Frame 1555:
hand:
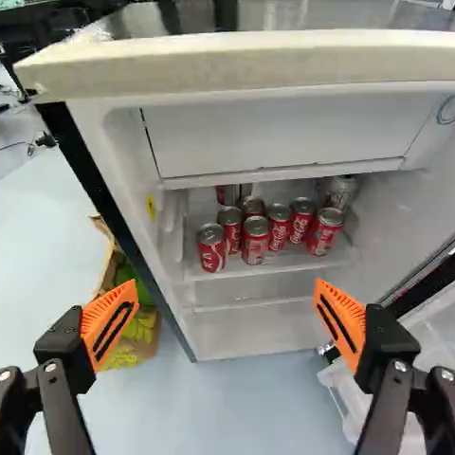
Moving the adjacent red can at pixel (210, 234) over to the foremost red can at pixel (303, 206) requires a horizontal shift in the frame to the right.
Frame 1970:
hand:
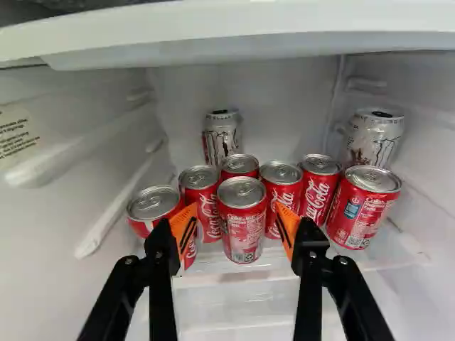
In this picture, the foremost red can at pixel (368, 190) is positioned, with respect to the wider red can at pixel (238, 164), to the right.
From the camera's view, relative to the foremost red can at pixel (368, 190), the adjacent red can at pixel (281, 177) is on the left.
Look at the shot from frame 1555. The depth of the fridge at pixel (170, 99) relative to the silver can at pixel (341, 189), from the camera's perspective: closer.
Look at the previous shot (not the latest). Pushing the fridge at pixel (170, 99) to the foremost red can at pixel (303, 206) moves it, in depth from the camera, farther
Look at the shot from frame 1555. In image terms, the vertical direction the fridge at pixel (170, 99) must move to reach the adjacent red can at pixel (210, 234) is down.
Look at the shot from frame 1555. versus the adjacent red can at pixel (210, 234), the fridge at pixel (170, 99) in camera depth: closer
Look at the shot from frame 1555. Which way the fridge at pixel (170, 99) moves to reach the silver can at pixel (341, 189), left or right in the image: right.
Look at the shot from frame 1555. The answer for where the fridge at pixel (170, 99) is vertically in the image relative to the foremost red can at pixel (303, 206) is up.
